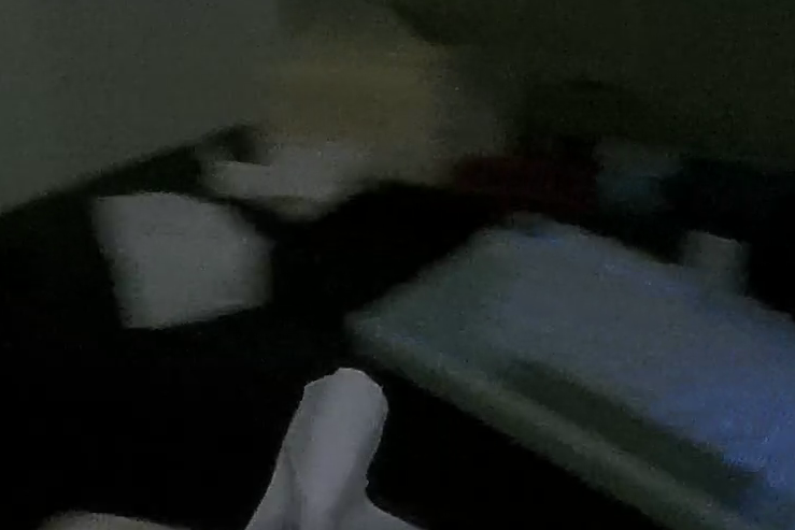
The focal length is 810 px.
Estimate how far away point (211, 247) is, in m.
0.436
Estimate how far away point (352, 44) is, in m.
0.508
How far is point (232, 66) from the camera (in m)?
0.829
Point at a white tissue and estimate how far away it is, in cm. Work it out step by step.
Location: (182, 260)
Endpoints: (110, 266), (262, 238)
Apparent size = sqrt((262 - 110)**2 + (266 - 238)**2) = 155 px
True size ~ 8.6 cm
Distance = focal length * true size / apparent size = 810 * 8.6 / 155 = 44.9 cm
